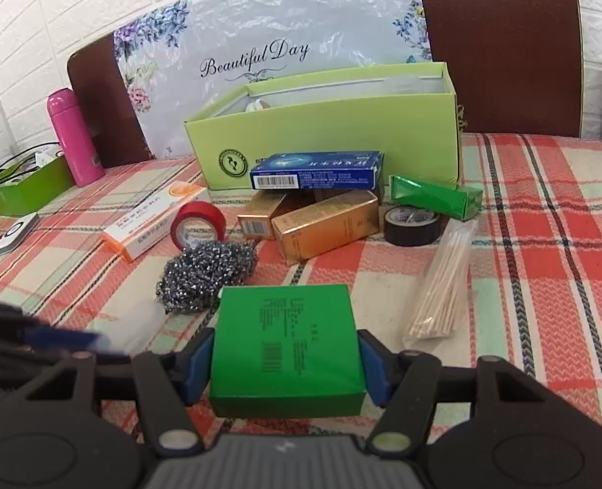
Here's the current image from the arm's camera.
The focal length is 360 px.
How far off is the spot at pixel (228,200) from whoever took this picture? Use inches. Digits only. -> 15.0
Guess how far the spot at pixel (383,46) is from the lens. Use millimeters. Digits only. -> 395
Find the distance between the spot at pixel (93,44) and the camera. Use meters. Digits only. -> 0.505
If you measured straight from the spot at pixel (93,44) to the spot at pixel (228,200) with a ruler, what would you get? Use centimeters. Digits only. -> 45.0
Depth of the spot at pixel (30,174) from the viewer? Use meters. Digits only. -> 0.554
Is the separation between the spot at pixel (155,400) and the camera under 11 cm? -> yes
